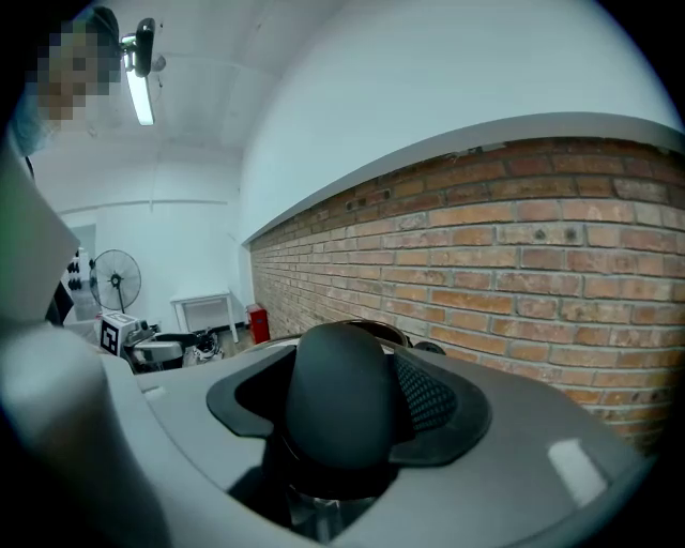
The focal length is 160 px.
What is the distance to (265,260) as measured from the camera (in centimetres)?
173.8

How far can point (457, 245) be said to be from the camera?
385 mm

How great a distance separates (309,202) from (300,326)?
0.894m

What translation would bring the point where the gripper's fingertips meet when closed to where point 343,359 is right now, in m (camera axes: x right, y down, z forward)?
(0.007, -0.007, -0.029)

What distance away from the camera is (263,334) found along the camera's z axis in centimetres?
189.5

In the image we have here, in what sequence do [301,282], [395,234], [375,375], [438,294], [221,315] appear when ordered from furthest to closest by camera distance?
1. [221,315]
2. [301,282]
3. [395,234]
4. [438,294]
5. [375,375]

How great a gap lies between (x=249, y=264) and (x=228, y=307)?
78.3 cm

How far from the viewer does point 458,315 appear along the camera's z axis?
394 millimetres

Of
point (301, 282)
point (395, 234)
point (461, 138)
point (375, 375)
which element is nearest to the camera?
point (375, 375)

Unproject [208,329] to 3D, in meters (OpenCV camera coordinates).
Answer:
(-2.149, 0.928, 2.030)

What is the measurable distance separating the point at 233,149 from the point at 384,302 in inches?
135.32

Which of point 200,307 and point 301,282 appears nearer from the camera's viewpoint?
point 301,282

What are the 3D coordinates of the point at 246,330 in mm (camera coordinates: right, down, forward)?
(-1601, 984, 2342)

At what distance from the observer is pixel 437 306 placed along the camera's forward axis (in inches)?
17.37

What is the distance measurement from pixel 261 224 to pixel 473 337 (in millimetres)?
1515

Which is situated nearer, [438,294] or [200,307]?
[438,294]

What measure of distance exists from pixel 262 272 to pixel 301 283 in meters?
1.075

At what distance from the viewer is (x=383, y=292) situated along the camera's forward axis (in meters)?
0.587

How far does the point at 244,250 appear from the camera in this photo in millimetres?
2360

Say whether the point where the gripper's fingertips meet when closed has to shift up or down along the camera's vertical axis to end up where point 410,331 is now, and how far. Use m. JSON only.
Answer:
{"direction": "down", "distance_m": 0.156}

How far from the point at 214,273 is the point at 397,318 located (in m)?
2.726

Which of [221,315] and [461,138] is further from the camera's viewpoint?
[221,315]

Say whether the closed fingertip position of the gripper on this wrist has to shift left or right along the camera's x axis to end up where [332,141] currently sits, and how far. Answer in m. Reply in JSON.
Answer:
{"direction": "left", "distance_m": 0.036}

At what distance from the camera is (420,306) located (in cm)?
48.3

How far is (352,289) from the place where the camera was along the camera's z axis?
2.336 feet

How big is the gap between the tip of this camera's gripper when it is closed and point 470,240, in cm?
44.6

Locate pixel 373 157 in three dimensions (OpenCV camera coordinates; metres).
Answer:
(0.085, -0.325, 0.403)
